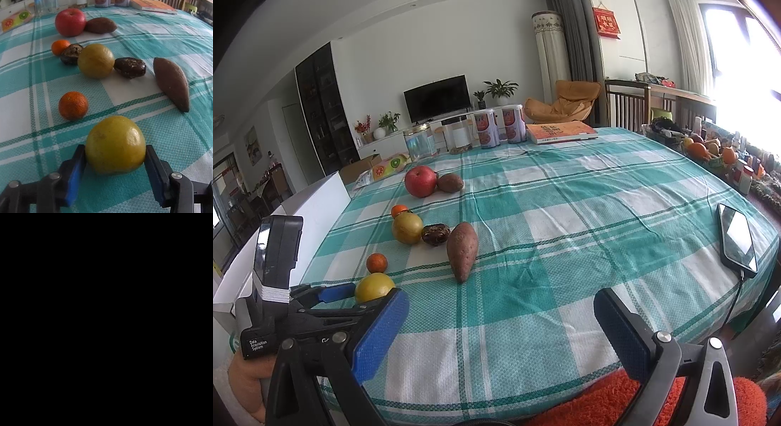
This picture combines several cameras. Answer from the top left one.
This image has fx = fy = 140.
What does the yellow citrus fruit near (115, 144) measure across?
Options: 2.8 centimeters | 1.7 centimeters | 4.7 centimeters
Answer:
4.7 centimeters
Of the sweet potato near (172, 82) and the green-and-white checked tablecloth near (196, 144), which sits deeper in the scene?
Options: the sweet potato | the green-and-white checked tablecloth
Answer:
the sweet potato
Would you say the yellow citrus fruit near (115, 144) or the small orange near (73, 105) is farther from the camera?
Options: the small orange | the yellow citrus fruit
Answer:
the small orange
